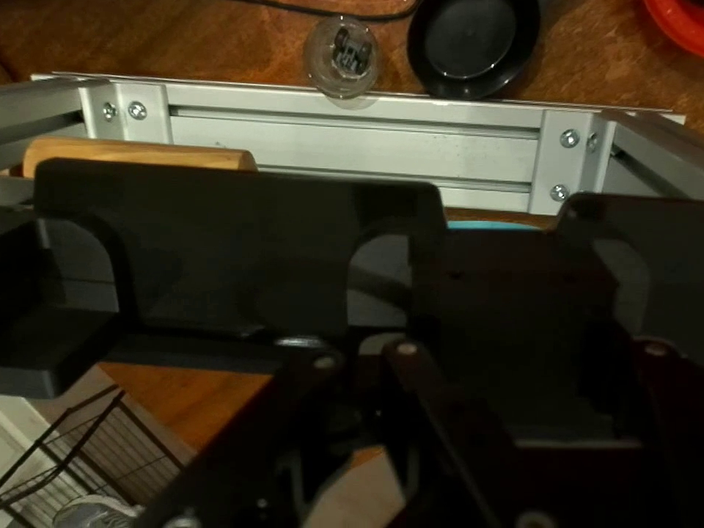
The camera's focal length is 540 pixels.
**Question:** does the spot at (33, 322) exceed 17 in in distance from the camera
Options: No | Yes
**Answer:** No

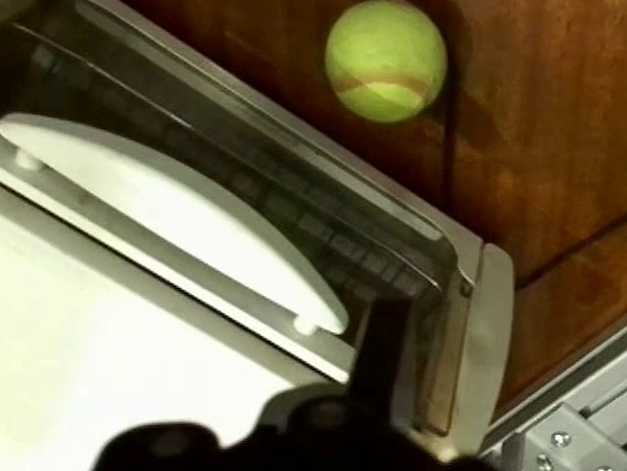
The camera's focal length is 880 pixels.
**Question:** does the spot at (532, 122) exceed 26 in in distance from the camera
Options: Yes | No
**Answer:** No

